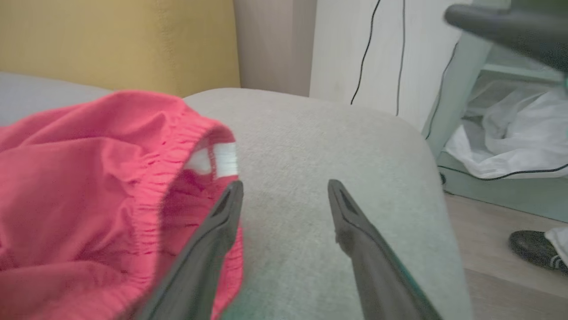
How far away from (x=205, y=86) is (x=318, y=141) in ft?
1.556

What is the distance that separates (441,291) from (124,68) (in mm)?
745

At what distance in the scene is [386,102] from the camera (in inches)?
35.17

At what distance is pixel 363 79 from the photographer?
0.878 meters

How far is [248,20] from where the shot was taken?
676 mm

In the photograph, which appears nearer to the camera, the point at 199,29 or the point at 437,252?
the point at 437,252

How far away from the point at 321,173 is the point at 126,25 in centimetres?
57.4

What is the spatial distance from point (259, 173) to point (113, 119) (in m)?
0.138

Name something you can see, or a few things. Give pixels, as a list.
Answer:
- elastic waistband (177, 150)

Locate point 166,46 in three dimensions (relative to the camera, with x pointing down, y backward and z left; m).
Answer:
(-0.293, -0.502, 0.279)

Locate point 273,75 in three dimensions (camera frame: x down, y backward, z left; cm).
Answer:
(-32.6, -74.8, 3.9)

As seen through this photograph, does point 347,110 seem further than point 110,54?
No

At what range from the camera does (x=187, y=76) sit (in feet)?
1.866

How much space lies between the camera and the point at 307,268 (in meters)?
0.156

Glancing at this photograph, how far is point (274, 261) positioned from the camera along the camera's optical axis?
157mm

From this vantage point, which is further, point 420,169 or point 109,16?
point 109,16

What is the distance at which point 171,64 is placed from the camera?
1.733 ft

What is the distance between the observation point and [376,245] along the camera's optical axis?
0.069m
